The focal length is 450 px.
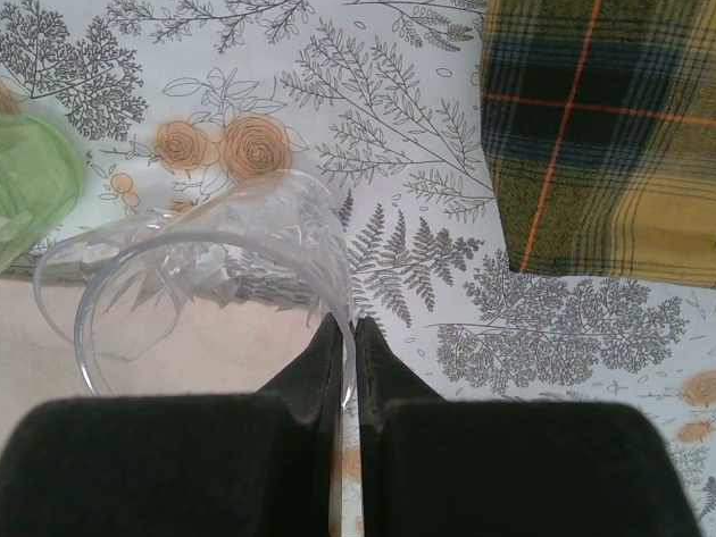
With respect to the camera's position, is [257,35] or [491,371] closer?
[257,35]

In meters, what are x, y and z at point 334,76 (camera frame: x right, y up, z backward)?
(-0.012, 0.097, -0.225)

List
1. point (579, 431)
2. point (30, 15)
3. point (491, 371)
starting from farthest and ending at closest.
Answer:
1. point (491, 371)
2. point (30, 15)
3. point (579, 431)

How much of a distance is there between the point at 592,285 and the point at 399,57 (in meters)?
0.17

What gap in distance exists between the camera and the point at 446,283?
0.27 metres

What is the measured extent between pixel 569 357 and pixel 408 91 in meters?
0.20

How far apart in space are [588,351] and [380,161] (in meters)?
0.18

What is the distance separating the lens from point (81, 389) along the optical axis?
1.018 feet

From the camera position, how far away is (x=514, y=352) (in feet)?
0.95

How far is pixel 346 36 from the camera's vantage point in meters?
0.22

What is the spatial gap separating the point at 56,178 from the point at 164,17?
3.80 inches

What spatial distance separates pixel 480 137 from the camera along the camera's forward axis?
23.5 cm

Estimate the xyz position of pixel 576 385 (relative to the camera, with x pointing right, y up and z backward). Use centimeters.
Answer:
(14.8, -7.9, -30.0)

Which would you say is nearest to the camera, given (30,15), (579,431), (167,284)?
(579,431)

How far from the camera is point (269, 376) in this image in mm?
303

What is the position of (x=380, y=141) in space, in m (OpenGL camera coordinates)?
(0.012, 0.068, -0.238)

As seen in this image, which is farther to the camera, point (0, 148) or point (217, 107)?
point (217, 107)

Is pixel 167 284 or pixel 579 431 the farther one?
pixel 167 284

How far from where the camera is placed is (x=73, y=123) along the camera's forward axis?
238mm

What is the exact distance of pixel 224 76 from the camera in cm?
22.7

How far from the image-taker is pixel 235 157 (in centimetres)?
24.4

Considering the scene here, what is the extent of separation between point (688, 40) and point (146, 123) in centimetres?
25.2

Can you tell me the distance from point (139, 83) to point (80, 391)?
215 millimetres
